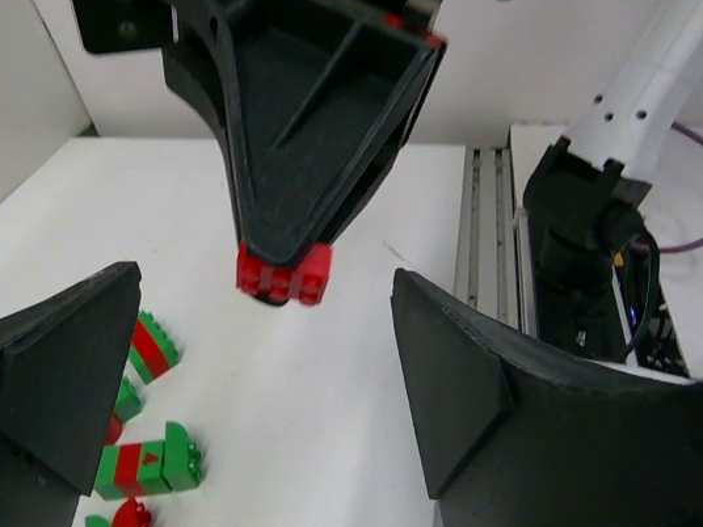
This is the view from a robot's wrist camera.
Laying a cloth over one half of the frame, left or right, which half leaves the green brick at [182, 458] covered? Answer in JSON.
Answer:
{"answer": "left"}
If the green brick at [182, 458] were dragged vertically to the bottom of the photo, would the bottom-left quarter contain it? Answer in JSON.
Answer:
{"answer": "yes"}
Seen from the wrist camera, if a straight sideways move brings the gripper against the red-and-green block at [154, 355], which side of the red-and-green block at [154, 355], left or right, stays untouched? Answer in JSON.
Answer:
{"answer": "left"}
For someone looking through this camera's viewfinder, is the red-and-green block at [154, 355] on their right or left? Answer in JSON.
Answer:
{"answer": "left"}
